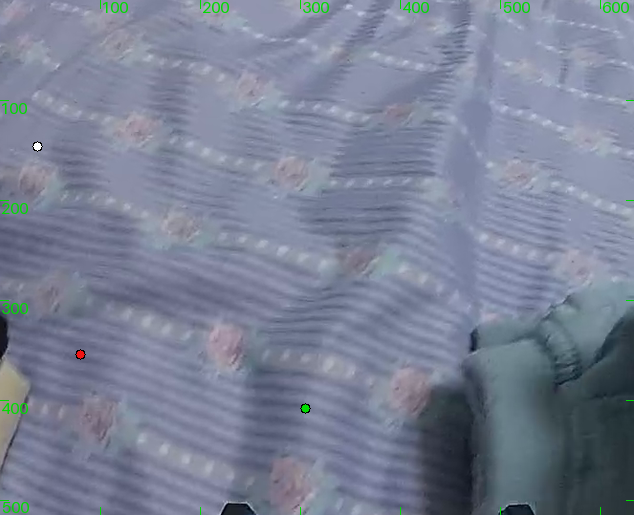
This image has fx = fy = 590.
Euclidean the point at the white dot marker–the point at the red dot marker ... 12.1 cm
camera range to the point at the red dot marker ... 23.1 cm
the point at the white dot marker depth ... 28.2 cm
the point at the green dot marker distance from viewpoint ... 22.5 cm
